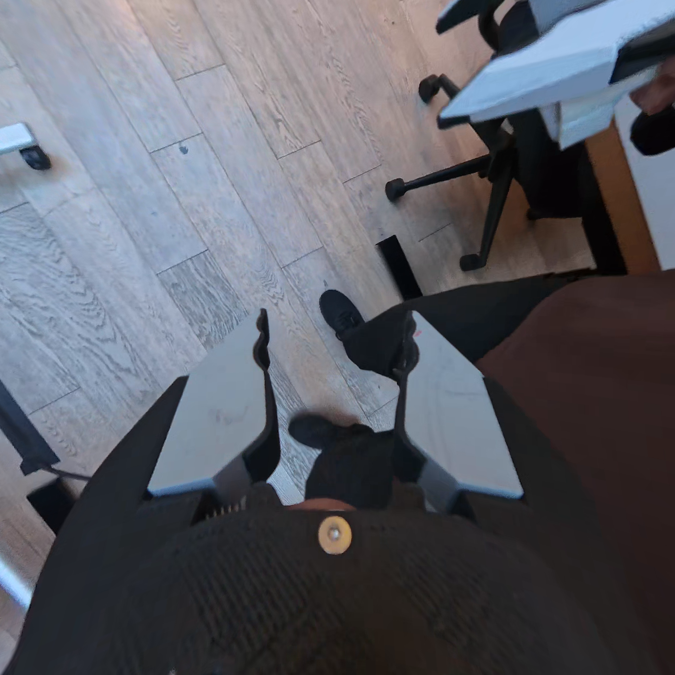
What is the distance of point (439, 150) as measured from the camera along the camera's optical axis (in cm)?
106.1

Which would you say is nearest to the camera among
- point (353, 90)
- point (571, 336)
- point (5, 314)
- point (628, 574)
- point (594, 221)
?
point (628, 574)

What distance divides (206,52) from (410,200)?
0.771 m

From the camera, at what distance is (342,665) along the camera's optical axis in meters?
0.037

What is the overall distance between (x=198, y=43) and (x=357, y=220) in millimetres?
681

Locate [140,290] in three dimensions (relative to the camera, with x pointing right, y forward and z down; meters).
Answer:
(-0.577, 0.829, -0.138)

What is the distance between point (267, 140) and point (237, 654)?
1114 mm

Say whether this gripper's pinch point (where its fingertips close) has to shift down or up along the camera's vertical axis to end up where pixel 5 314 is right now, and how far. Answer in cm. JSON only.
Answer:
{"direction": "up", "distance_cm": 4.6}

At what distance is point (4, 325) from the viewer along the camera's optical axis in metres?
0.749

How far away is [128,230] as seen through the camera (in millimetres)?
814

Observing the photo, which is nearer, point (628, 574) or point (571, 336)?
point (628, 574)

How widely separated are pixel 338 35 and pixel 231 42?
1.164 feet

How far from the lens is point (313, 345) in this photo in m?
0.973

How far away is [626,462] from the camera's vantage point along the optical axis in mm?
140

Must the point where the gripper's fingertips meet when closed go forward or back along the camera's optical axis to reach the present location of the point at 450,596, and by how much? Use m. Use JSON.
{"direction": "back", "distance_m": 0.109}

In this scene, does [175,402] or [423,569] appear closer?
[423,569]

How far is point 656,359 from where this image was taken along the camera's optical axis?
0.539 ft

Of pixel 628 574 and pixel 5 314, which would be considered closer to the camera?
pixel 628 574

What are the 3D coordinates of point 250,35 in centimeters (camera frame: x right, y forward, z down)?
(-27.0, 87.4, -93.1)

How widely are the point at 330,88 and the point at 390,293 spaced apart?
71.1cm

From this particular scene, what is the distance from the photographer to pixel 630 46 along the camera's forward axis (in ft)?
0.297

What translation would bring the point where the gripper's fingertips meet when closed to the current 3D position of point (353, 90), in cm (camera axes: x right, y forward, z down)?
(5.5, 81.5, -83.0)

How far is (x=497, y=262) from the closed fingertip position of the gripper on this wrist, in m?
1.226

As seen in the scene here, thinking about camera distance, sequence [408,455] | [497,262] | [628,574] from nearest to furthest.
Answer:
[408,455]
[628,574]
[497,262]

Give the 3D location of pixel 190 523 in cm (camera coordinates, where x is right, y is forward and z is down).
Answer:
(-2.8, 5.5, 3.6)

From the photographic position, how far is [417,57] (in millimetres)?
1021

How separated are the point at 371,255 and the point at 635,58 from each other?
94.2 centimetres
